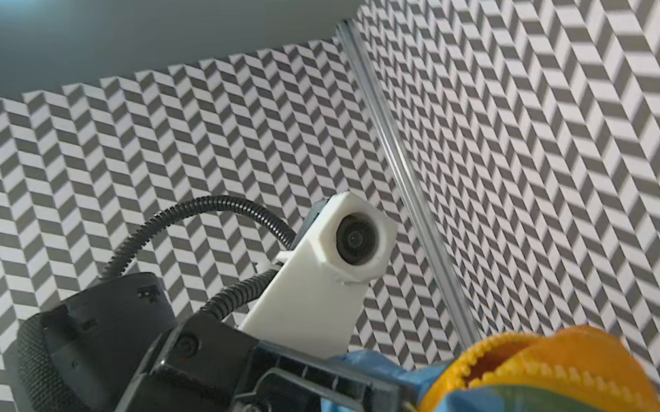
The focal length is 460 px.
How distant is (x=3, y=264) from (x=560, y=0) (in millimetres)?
767

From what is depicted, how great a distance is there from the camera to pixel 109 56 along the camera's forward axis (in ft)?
2.38

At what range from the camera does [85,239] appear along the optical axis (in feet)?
2.39

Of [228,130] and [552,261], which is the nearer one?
[552,261]

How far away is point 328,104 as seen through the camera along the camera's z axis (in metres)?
0.86

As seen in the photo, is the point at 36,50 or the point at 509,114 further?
the point at 36,50

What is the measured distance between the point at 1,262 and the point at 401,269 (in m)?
0.58

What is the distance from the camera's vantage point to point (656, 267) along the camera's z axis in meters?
0.42

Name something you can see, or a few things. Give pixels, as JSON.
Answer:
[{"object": "orange-yellow zipper strip", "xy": [534, 363]}]

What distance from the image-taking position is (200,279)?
0.76m

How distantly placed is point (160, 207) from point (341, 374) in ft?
2.18

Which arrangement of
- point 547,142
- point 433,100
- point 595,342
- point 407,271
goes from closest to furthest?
point 595,342
point 547,142
point 433,100
point 407,271

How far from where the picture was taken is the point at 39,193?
72.4 cm

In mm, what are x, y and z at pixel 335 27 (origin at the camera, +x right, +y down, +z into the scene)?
(18, -313, 848)

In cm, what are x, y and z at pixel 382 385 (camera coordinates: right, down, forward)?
(1.6, 4.7, 12.8)

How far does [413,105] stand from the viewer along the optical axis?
778mm

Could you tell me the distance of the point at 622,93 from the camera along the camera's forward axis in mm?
390

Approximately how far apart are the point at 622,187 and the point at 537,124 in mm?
124
